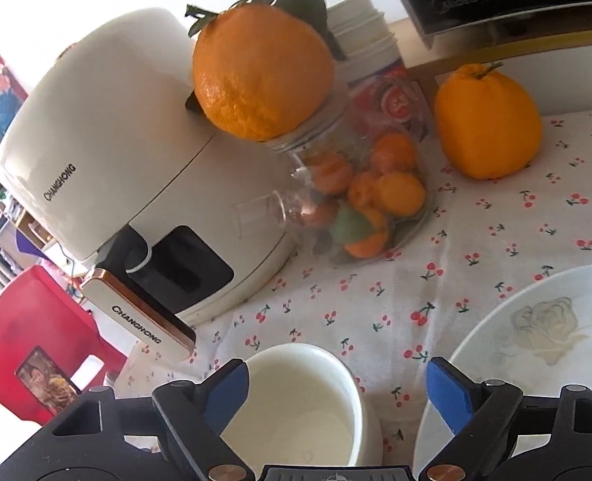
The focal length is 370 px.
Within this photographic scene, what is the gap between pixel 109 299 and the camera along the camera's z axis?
0.985 ft

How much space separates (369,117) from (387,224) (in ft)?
0.31

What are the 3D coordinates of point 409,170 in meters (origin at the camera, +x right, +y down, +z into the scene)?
(0.098, -0.063, 0.312)

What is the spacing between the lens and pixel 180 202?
1.059 ft

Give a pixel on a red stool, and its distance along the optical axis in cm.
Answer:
[32,345], 47.4 cm

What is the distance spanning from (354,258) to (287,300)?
7.5 cm

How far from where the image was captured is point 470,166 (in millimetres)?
298

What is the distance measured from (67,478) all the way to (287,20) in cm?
27.0

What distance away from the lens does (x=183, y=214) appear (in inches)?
12.88

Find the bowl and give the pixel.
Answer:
[301, 410]

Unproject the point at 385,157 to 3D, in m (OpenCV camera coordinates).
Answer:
(0.075, -0.071, 0.306)

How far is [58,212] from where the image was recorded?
313mm

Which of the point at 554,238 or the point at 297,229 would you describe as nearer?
the point at 554,238

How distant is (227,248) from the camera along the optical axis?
0.35 meters

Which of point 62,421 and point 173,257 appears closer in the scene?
point 62,421

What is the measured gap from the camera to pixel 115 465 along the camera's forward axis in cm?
5.3

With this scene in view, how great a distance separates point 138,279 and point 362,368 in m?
0.23

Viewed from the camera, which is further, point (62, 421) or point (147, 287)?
point (147, 287)

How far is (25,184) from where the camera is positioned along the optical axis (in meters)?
0.29
